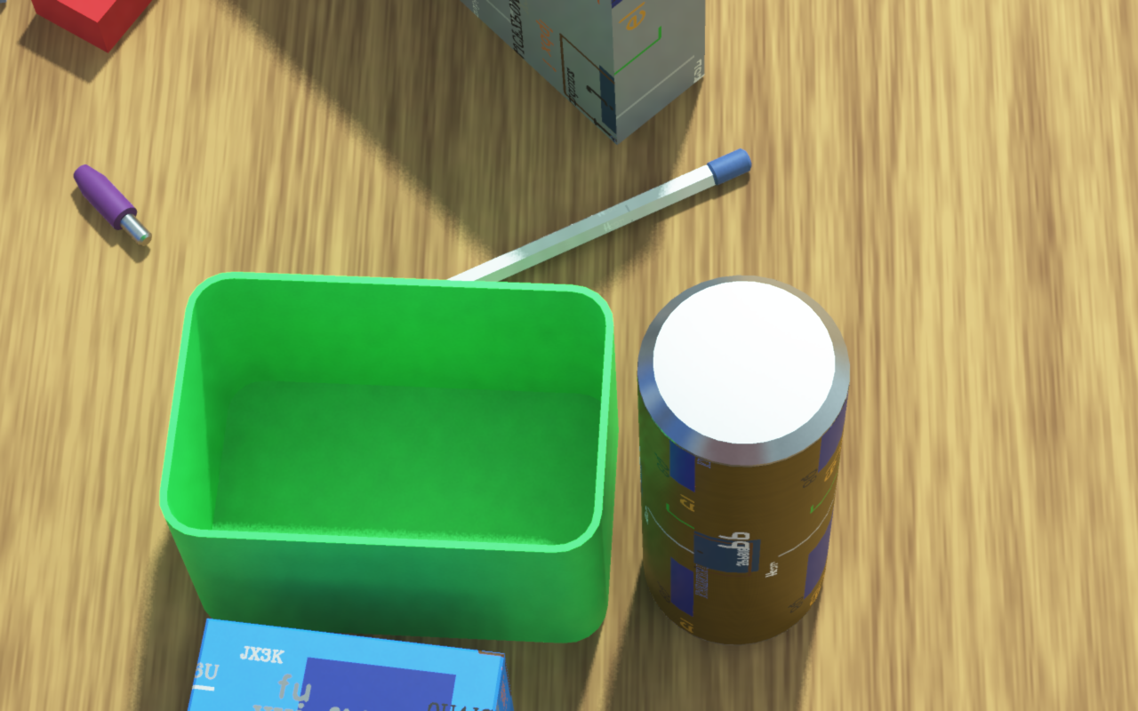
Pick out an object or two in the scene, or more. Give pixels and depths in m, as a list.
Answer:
- bin (396, 455): 0.807 m
- pencil (611, 219): 0.836 m

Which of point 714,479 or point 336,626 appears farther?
point 336,626

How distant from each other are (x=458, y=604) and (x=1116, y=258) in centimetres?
23.4

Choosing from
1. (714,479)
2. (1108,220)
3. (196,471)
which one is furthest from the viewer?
(1108,220)

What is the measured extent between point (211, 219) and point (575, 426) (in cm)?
13.7

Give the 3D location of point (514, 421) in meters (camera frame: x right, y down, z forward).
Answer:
(-0.016, 0.020, 0.811)

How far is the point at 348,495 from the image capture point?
2.632 ft

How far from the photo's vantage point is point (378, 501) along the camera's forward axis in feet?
2.627

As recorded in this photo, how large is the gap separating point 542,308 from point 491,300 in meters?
0.015

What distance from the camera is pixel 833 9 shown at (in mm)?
876

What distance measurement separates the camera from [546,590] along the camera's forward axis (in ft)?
2.446

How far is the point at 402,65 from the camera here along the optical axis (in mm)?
873

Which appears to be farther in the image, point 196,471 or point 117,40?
point 117,40

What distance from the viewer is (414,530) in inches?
31.35

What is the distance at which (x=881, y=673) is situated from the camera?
774 millimetres

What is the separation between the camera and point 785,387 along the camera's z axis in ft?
2.190

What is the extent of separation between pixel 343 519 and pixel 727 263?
144 mm

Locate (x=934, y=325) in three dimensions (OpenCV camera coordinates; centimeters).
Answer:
(11.1, -0.9, 82.4)
